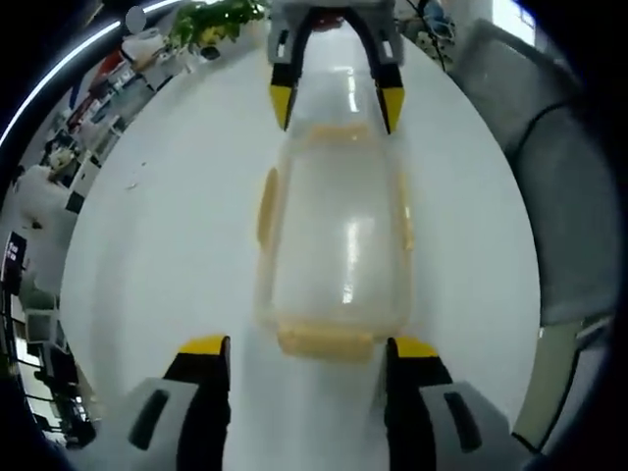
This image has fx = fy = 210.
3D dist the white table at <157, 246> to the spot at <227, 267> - 11.9 cm.
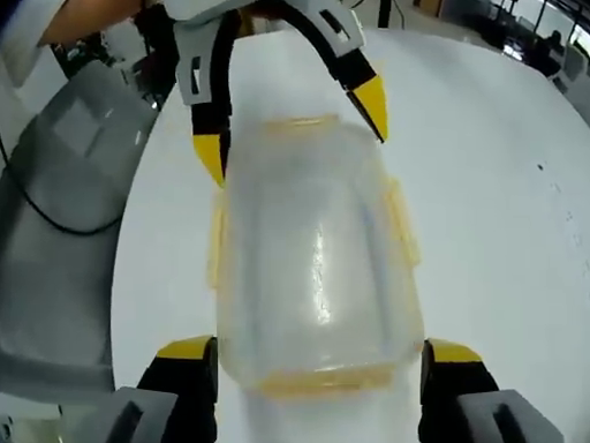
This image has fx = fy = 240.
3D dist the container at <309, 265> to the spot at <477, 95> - 43.4 cm.
